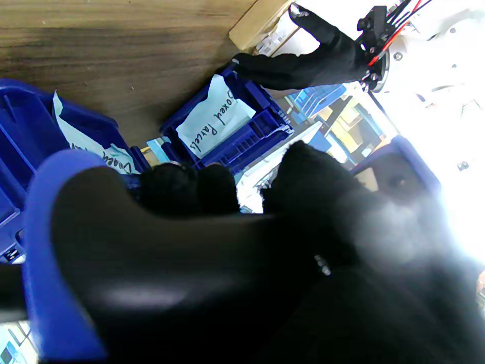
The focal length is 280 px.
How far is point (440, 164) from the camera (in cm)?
116.4
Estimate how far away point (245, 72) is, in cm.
41.1
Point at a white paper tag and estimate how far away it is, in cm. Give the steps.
Location: (221, 114)
Opposite edges: (184, 143), (233, 96)
Size in the image = sqrt((233 - 184)^2 + (143 - 96)^2) = 68 px
Physical size ≈ 12.7 cm
Distance from the camera = focal length * physical size / size in the image = 280 * 12.7 / 68 = 52.3 cm
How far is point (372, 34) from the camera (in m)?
0.374
